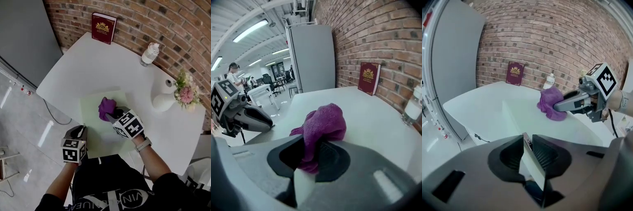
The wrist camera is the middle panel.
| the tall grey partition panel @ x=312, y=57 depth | 25 in |
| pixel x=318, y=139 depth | 3 in |
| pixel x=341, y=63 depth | 27 in |
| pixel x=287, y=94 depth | 104 in |
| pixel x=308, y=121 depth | 4 in |
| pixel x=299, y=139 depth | 3 in |
